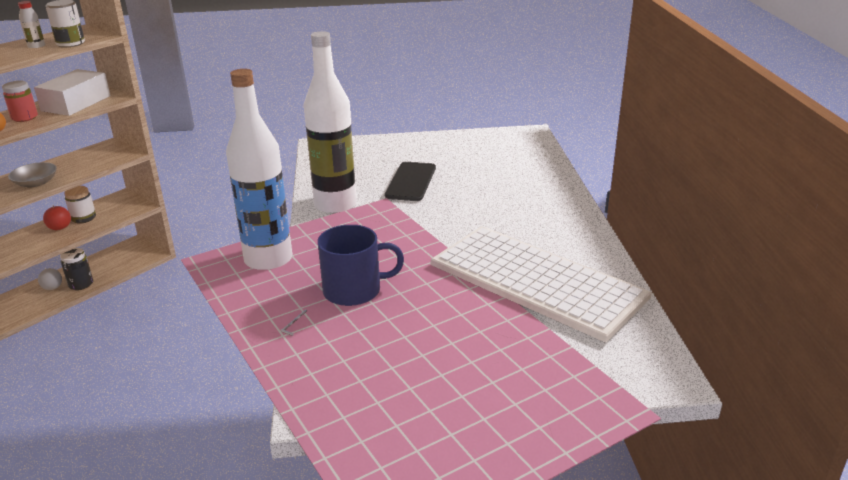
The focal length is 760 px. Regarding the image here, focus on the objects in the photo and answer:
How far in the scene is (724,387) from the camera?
1261mm

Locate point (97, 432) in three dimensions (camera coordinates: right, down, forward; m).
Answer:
(-0.789, 0.465, 1.847)

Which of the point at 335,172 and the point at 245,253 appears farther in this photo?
the point at 335,172

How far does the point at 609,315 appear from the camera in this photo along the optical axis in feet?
3.39

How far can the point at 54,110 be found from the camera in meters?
2.13

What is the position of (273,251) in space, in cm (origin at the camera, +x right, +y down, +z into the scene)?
(-22.9, 1.8, 116.5)

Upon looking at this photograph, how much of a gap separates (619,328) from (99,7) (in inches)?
70.93

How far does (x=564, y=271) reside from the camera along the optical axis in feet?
3.71

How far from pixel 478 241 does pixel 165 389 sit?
45.02 inches

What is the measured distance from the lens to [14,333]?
7.169 feet

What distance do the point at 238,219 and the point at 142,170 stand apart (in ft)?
4.57

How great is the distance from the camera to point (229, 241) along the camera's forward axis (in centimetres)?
260.5

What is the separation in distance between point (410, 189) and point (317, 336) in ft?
1.41

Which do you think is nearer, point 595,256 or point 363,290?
point 363,290

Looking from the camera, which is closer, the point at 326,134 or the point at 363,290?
the point at 363,290

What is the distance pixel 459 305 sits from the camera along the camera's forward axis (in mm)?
1088

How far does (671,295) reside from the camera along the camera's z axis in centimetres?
145.4
